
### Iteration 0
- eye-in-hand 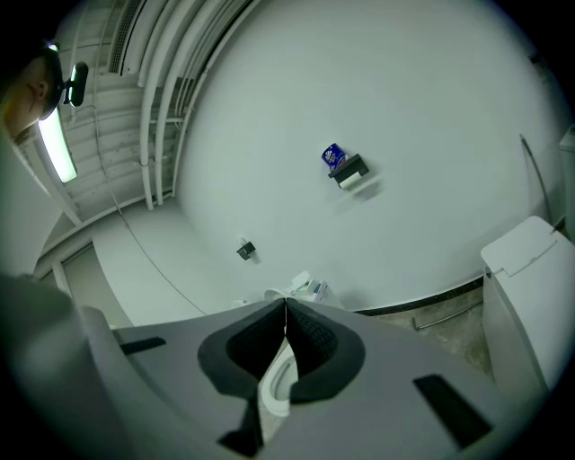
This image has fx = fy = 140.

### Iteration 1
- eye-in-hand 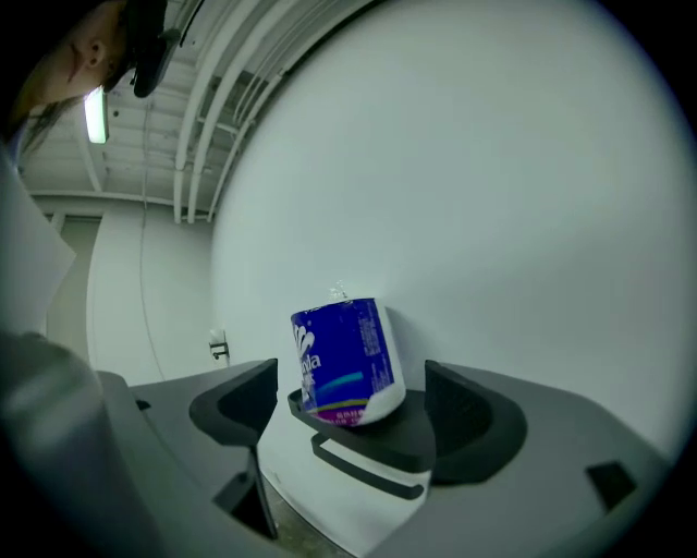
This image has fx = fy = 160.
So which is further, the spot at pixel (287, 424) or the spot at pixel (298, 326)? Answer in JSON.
{"answer": "spot at pixel (287, 424)"}
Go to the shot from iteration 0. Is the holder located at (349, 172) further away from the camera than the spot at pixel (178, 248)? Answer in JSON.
{"answer": false}
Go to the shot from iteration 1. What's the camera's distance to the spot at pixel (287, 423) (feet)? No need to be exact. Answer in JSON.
{"answer_ft": 1}
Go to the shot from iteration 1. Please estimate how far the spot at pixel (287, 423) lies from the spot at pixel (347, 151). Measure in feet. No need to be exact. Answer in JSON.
{"answer_ft": 2}
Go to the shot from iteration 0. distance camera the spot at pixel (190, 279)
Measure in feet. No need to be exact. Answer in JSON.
{"answer_ft": 6}
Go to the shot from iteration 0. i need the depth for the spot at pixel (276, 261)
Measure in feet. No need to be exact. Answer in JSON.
{"answer_ft": 4}
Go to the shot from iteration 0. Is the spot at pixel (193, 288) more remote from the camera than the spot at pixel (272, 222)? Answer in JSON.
{"answer": true}
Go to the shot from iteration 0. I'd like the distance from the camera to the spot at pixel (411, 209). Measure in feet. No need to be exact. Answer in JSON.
{"answer_ft": 2}
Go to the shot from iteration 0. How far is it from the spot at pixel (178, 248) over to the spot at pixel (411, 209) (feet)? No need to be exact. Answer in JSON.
{"answer_ft": 9}
